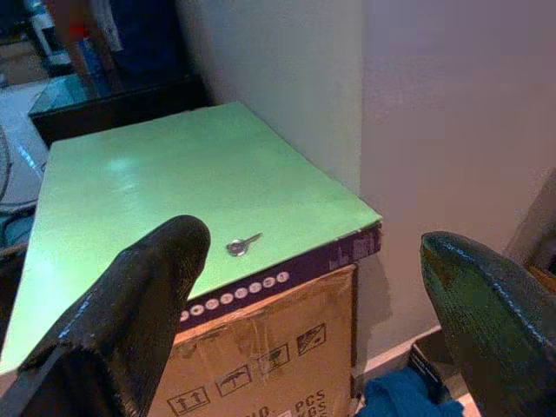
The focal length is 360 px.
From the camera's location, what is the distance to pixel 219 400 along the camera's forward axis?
499 mm

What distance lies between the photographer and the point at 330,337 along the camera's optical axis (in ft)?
1.725

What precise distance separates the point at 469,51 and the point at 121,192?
0.555 metres

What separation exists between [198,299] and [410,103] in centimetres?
34.4

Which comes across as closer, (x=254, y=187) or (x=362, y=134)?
(x=362, y=134)

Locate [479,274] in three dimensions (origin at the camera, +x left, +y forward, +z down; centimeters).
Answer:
(-4.2, 7.4, 1.3)

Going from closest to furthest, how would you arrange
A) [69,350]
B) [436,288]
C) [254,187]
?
[69,350]
[436,288]
[254,187]

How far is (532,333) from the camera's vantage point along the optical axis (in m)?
0.060

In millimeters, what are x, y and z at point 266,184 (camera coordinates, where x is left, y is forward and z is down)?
(27, 569, -43)

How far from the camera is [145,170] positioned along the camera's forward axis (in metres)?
0.650

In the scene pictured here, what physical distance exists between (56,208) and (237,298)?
37.0cm

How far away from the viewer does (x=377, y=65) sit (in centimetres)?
38.7

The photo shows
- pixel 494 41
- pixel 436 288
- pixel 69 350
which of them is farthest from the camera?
pixel 494 41

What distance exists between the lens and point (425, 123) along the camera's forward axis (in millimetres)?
452

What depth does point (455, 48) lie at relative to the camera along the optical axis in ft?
1.331

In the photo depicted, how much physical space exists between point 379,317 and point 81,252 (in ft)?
1.753

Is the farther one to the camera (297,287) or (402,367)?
(402,367)

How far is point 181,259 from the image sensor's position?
0.086 meters

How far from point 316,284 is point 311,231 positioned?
0.226 ft

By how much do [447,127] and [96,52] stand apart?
4.361ft

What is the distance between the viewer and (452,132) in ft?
1.563

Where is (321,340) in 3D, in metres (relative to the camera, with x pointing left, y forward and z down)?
(-0.057, 0.519, 0.190)
